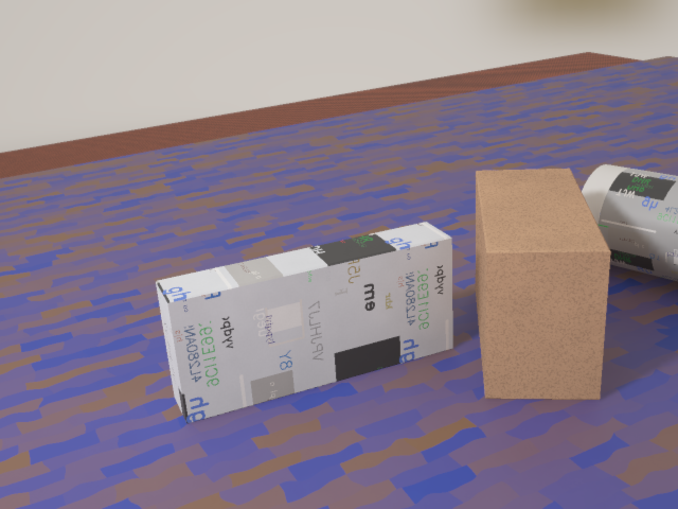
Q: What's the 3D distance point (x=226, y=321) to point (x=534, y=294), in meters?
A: 0.132
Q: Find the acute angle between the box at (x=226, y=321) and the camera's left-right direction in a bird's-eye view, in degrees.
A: 23
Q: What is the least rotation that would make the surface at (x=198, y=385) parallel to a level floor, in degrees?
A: 90
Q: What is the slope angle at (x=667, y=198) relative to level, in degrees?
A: 37
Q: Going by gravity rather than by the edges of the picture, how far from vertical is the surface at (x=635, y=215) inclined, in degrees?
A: 26
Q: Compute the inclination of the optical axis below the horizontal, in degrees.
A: 23
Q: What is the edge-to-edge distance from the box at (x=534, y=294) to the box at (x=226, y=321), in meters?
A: 0.014
